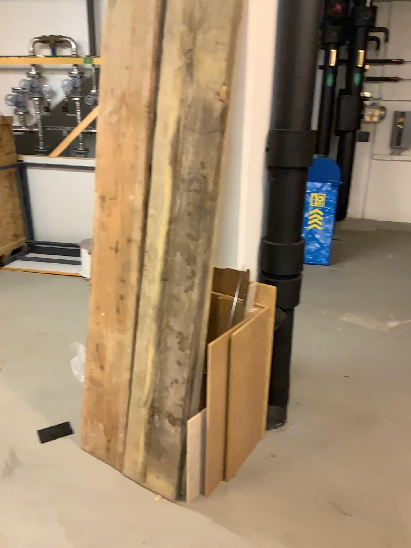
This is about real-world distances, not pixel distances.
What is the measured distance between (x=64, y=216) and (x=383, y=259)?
3.41 m

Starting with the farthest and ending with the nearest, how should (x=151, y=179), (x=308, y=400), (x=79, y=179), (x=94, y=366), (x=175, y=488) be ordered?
(x=79, y=179)
(x=308, y=400)
(x=94, y=366)
(x=175, y=488)
(x=151, y=179)

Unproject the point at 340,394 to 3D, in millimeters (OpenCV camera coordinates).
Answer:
(766, 711, 2564)

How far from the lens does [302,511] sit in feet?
5.94

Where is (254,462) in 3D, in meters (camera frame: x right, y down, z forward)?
(0.23, 0.88, 2.06)

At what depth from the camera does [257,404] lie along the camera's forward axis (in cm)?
206

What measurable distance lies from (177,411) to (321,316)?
2016 mm

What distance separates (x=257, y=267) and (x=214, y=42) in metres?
0.94

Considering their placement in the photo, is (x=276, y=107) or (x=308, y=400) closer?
(x=276, y=107)

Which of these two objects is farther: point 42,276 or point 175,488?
point 42,276

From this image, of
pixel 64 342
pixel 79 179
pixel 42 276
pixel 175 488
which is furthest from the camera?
pixel 79 179

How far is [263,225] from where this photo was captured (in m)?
2.01

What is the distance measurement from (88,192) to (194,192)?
10.5 feet

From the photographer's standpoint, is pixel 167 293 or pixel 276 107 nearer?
pixel 167 293

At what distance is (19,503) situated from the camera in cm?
181

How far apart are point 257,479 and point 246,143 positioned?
1.44 metres

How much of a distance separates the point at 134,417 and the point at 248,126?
130 centimetres

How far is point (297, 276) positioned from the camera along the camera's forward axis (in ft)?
6.92

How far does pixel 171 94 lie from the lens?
1.60 m

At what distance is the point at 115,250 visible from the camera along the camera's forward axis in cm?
185

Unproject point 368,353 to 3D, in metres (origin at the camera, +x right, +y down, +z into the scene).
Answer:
(1.08, 0.56, 3.00)

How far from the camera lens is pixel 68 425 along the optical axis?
87.4 inches

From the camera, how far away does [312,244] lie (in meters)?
4.67
